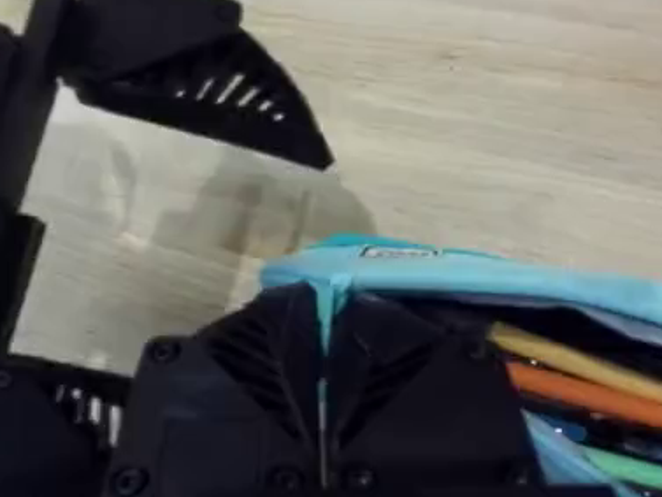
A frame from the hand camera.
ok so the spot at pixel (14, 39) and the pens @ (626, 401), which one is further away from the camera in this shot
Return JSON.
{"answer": "pens @ (626, 401)"}
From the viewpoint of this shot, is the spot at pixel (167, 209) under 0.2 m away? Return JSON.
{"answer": false}
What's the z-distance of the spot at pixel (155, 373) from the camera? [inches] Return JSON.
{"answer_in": 5.3}
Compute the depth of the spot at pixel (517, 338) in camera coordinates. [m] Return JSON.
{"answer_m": 0.251}
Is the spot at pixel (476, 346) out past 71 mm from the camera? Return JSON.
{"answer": true}
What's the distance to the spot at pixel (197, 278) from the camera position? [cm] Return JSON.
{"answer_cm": 34.3}
